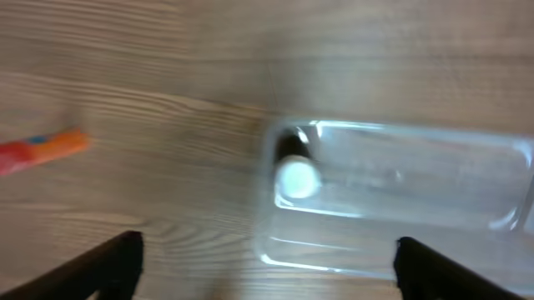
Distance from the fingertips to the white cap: 11.0 cm.
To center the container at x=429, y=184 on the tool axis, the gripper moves 18.9 cm to the right and 10.2 cm down.
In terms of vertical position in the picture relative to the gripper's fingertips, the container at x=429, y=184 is further up.
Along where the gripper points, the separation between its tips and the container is 19.6 cm.
